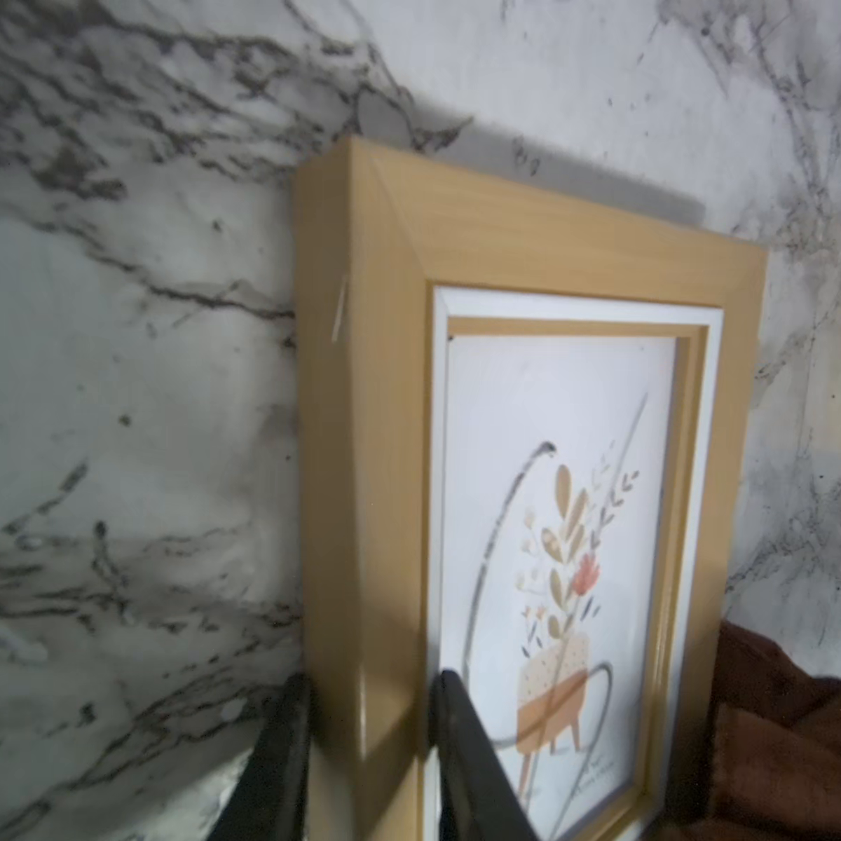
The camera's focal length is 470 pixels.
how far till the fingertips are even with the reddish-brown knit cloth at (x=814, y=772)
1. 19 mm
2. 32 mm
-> 1
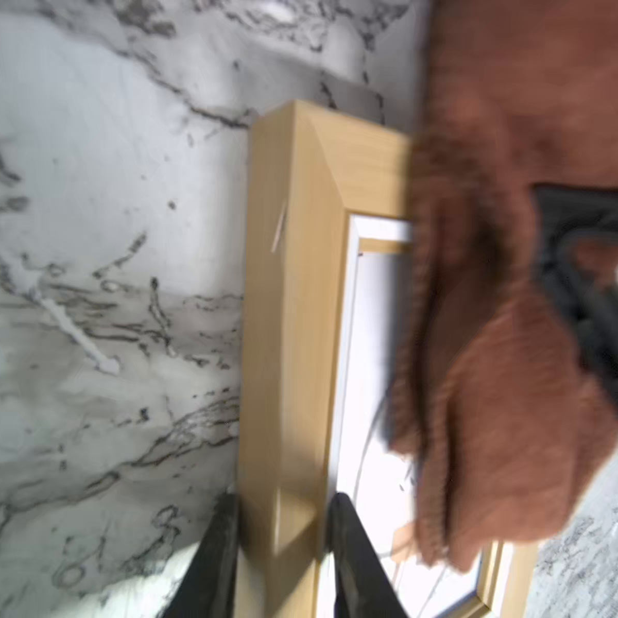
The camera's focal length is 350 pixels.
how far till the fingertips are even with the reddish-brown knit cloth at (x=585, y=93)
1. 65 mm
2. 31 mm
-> 2
